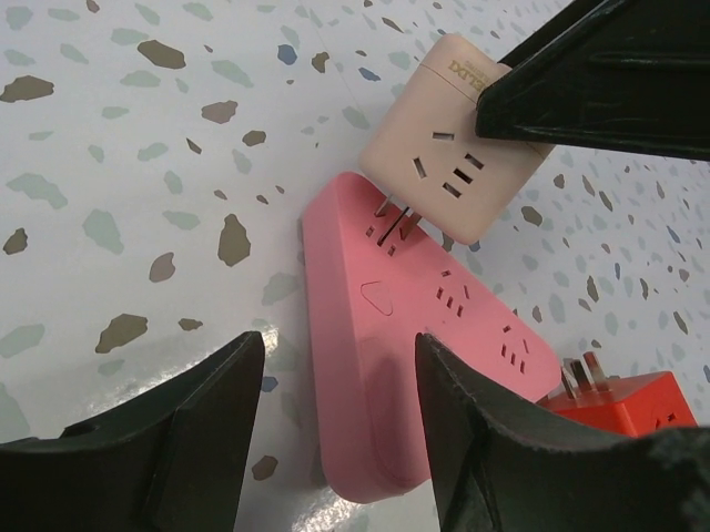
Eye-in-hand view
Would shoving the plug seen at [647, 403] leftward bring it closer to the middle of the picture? yes
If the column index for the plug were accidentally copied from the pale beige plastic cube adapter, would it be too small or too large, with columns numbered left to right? too small
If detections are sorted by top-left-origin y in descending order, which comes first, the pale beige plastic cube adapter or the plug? the plug
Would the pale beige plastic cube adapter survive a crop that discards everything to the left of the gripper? yes
